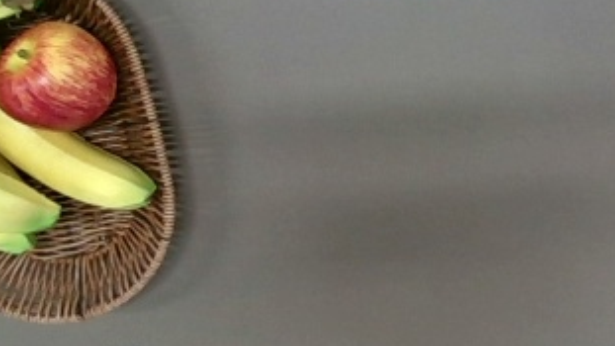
> In this photo, which way must the apple travel vertically to reach the brown wicker basket located at (97, 258): up or down?
down
> Is the apple narrower than 10 cm or not?
yes
